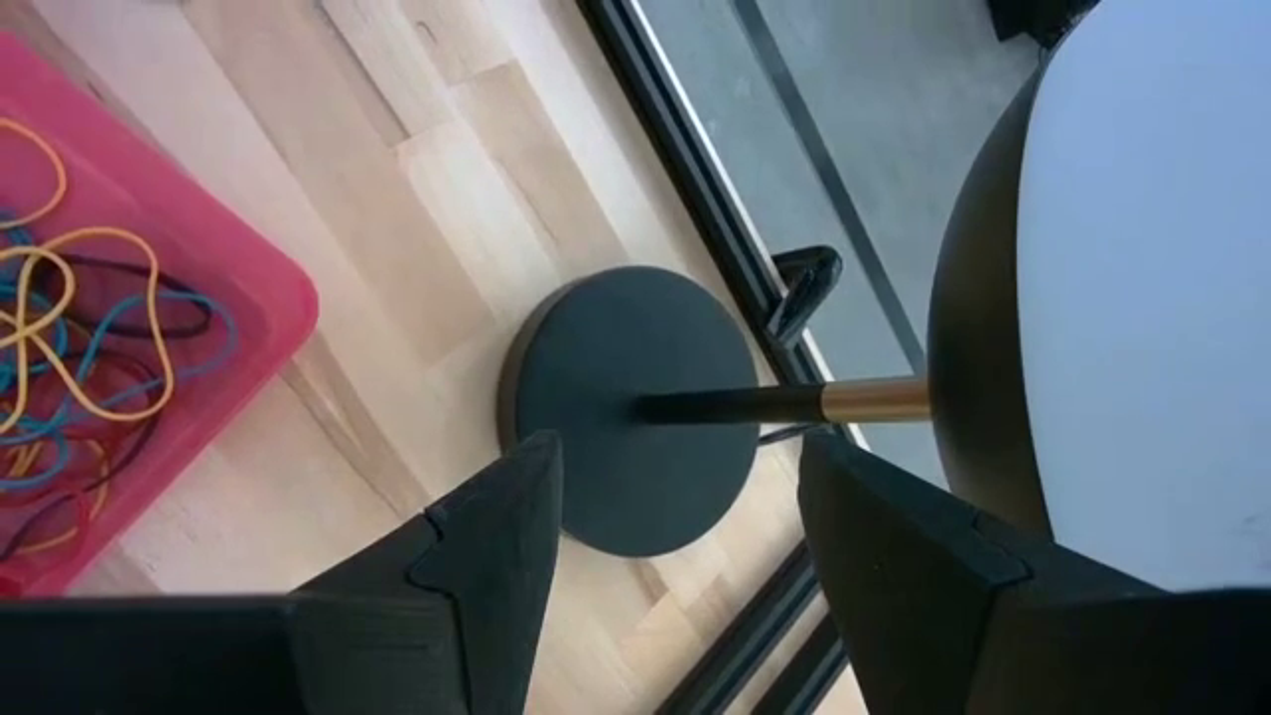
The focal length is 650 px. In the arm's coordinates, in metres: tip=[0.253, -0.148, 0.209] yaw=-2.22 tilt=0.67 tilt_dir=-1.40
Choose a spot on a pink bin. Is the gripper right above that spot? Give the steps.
Pink bin: at (134, 195)
Spot straight below the gripper: (431, 441)
Gap right in the picture: about -0.120 m
Gap up in the picture: about 0.096 m
Picture right, in the arm's axes = (cos(yaw), sin(yaw)) = (cos(-2.22), sin(-2.22)) = (-0.605, -0.797)
Picture up, in the arm's axes = (-sin(yaw), cos(yaw)) = (0.797, -0.605)
Move = gap right * picture right + gap up * picture up = -0.120 * (-0.605, -0.797) + 0.096 * (0.797, -0.605) = (0.149, 0.038) m
New position = tip + move = (0.253, -0.148) + (0.149, 0.038) = (0.402, -0.110) m
Length of the move = sqrt(0.149^2 + 0.038^2) = 0.154 m
Lined up (within 0.02 m)? 0.154 >= 0.02, so no
